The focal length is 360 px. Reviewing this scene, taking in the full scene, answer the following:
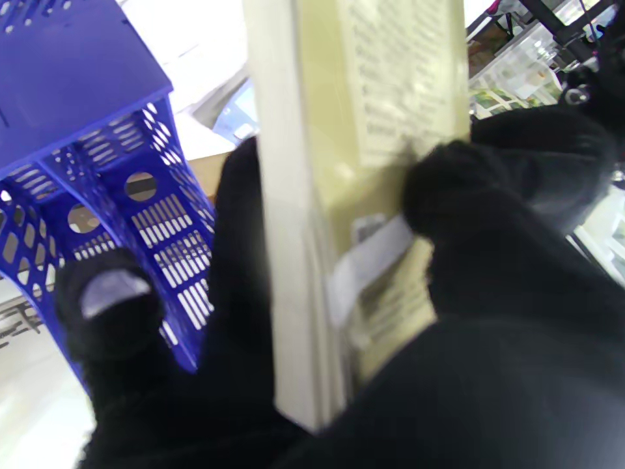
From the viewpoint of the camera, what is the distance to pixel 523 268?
69mm

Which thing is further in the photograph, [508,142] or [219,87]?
[219,87]

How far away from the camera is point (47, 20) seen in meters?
0.164

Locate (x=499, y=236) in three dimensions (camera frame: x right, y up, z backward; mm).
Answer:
(35, 0, -74)

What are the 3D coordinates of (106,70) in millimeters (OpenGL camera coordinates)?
(-101, 81, -162)

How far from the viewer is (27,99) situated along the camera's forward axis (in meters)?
0.152

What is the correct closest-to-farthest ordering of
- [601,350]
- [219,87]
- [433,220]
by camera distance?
1. [601,350]
2. [433,220]
3. [219,87]

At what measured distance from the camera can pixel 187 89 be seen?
0.380 m

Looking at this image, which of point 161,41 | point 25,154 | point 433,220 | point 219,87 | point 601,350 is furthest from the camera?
point 219,87

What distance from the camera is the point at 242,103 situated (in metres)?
0.422

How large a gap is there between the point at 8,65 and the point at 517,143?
0.842ft

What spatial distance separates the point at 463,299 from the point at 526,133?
0.157 metres

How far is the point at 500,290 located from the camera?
0.069 m

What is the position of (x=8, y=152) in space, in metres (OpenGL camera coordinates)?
(-0.138, 0.037, -0.142)

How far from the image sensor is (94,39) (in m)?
0.164

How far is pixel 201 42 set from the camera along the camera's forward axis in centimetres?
33.6

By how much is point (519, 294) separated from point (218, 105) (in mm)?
445

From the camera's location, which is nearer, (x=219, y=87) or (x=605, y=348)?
(x=605, y=348)

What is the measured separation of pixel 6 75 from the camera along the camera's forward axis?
0.152 meters

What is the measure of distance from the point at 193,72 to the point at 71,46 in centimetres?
21.8

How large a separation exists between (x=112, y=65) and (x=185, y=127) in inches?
10.82

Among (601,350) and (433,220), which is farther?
(433,220)

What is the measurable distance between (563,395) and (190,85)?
411 millimetres
